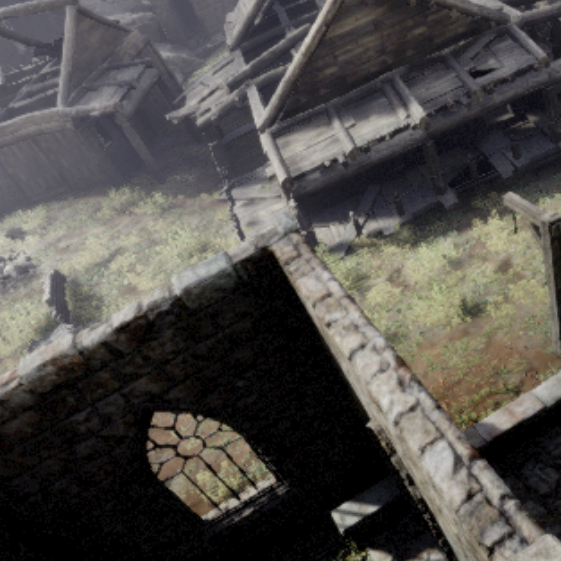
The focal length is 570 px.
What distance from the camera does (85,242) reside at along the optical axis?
80.8ft

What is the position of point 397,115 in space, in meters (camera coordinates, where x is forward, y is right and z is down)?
(18.25, 3.69, -4.92)

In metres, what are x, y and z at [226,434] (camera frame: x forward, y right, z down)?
(13.34, -1.20, 3.64)

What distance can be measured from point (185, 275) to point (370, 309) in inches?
344

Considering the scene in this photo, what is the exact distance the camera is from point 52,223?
88.2ft

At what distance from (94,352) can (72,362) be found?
0.92 feet

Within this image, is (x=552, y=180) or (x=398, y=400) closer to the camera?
(x=398, y=400)

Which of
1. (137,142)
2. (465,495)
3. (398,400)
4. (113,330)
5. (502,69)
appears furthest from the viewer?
(137,142)

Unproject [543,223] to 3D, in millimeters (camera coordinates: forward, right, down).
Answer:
(9722, 4634, -994)

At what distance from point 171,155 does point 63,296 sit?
11.5m

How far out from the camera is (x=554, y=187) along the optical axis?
690 inches

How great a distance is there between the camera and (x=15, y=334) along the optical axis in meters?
19.2

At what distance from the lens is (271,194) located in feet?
75.8

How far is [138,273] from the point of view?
21.6 m

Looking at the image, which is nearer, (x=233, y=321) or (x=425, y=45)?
(x=233, y=321)

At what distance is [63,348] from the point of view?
7.67m

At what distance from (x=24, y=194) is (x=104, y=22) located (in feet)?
29.2

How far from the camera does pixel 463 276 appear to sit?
15.4 m

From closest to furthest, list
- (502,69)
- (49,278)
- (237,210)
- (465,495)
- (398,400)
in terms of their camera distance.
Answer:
(465,495), (398,400), (502,69), (49,278), (237,210)

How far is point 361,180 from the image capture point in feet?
68.1

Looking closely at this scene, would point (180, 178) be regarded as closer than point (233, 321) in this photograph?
No

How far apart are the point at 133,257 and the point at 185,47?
31274mm

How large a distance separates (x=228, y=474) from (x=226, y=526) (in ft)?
8.46
